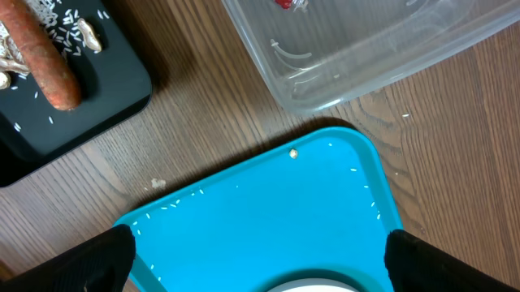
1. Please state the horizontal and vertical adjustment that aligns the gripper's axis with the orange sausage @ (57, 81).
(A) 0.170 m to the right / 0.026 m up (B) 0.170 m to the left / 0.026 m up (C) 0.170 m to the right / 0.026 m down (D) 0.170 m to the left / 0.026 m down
(B)
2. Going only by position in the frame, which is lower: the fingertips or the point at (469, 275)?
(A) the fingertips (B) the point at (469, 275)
(B)
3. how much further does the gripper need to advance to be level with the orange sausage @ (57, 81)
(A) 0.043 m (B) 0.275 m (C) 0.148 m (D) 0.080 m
(C)
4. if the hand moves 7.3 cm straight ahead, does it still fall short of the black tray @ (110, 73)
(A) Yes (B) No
(A)
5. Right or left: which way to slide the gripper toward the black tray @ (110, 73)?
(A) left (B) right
(A)
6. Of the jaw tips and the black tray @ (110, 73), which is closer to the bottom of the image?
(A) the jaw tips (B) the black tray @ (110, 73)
(A)
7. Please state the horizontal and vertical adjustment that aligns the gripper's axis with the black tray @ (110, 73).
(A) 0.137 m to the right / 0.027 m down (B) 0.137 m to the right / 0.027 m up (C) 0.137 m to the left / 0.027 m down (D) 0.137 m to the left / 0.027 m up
(D)
